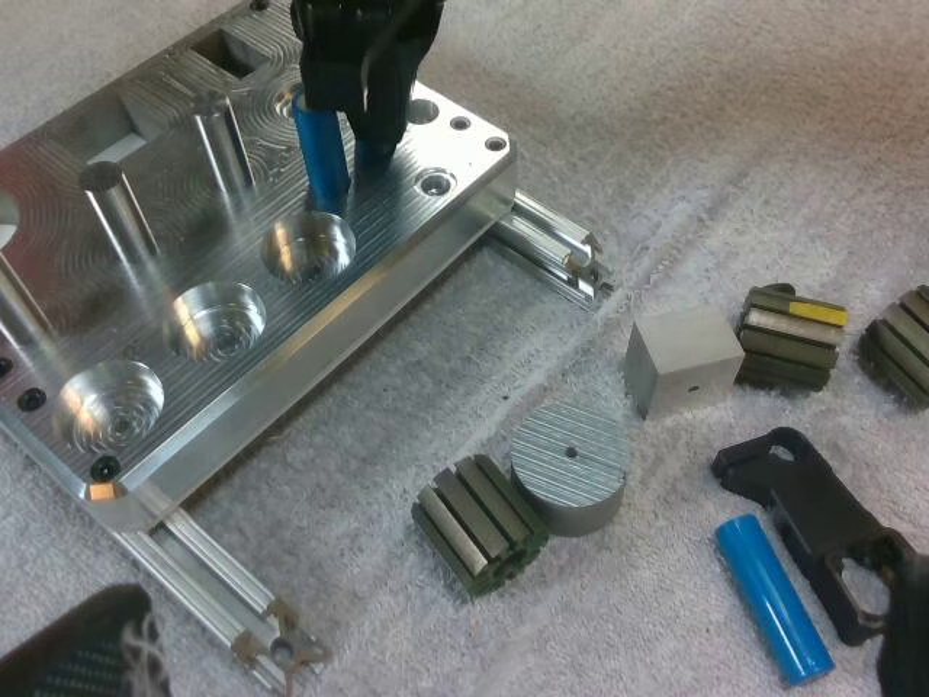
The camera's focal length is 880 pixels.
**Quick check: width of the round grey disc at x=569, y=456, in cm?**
4.4 centimetres

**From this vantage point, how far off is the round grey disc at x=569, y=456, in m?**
0.348 metres

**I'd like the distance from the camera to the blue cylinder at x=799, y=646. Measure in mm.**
323 millimetres

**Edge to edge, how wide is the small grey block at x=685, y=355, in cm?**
5.0 centimetres

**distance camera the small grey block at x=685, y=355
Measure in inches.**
14.4 inches

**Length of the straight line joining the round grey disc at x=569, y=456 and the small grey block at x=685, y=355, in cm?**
6.6 centimetres

